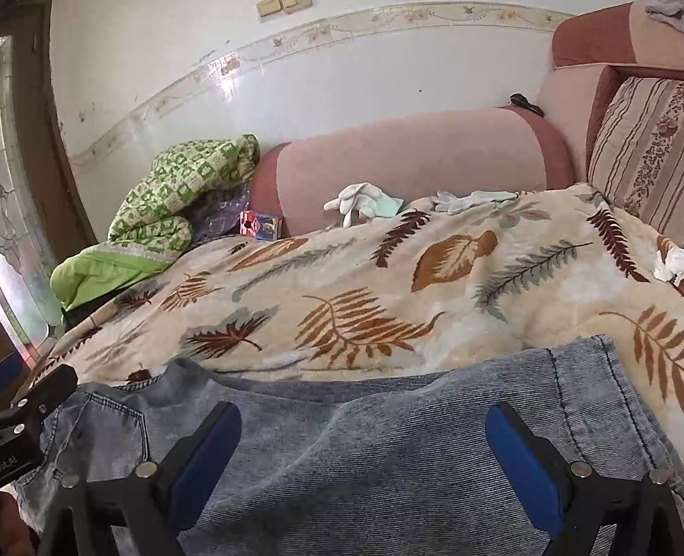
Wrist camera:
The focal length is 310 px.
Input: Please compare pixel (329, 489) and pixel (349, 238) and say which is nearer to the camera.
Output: pixel (329, 489)
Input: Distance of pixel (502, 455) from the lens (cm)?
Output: 8.1
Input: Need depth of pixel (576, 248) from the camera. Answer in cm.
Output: 34.0
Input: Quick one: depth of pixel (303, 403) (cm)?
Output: 22.8
